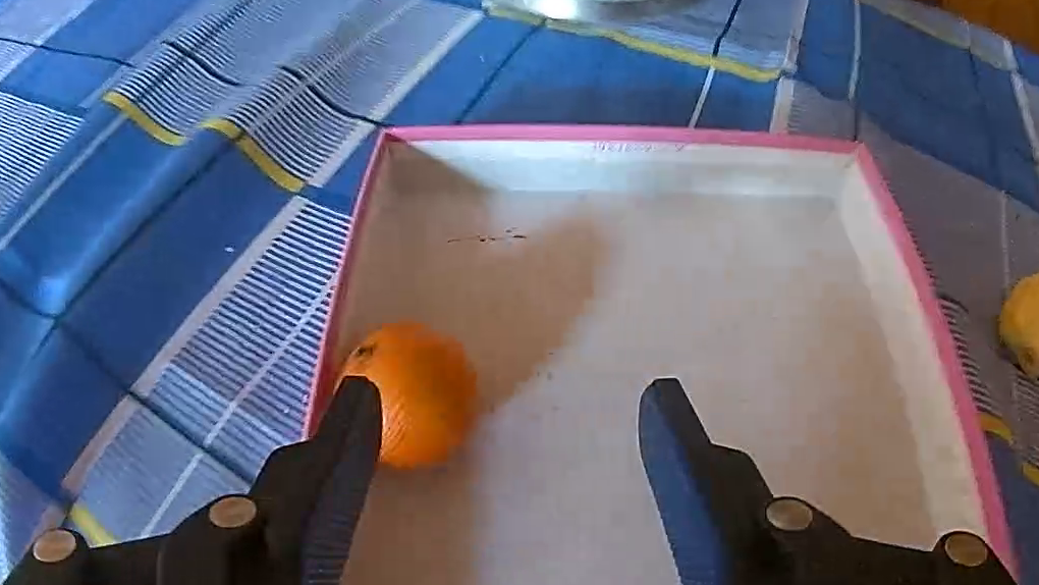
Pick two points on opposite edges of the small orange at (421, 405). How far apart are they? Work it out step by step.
Actual span ≈ 4.0 cm
Endpoints: (380, 328), (450, 457)
Span in the image = √((450 - 380)² + (457 - 328)²) = 147 px
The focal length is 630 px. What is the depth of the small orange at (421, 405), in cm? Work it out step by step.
Distance from the camera = focal length × actual span / span in the image = 630 × 4.0 / 147 = 17.1 cm
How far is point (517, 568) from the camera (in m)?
0.150
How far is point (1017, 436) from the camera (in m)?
0.164
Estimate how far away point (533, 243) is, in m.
0.224
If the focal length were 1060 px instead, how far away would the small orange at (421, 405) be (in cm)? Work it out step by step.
Distance from the camera = focal length × actual span / span in the image = 1060 × 4.0 / 147 = 28.8 cm
